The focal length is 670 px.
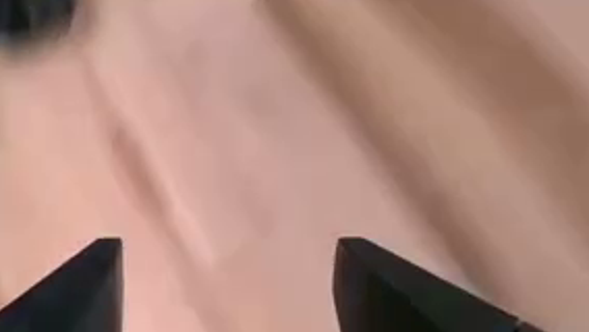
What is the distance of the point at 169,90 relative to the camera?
33.8 centimetres

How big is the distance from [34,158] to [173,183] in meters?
0.084

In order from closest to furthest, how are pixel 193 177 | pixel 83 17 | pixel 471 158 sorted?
pixel 471 158 < pixel 193 177 < pixel 83 17

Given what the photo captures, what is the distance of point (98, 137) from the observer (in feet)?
1.107

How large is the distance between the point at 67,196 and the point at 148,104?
0.205 feet

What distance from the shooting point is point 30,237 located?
325 millimetres

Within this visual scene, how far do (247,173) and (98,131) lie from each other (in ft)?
0.283

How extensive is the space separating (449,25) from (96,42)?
7.18 inches

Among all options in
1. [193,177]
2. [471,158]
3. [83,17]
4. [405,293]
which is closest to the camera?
[405,293]

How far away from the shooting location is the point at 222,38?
342mm

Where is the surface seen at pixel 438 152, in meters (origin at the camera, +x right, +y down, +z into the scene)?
(0.059, -0.006, 0.298)

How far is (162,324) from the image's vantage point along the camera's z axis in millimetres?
296

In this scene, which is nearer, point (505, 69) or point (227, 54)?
point (505, 69)

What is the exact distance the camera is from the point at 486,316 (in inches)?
3.19

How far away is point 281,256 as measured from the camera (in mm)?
296

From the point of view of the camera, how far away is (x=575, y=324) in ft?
0.873

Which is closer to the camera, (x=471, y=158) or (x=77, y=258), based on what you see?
(x=77, y=258)

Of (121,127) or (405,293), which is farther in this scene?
(121,127)

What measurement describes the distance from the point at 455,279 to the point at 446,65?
9.4 centimetres

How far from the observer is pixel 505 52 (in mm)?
308

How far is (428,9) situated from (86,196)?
0.186 meters

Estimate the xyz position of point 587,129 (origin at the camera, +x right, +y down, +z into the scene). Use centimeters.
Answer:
(11.4, -1.5, 29.0)

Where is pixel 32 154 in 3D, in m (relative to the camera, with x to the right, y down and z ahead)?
(-0.140, -0.006, 0.342)
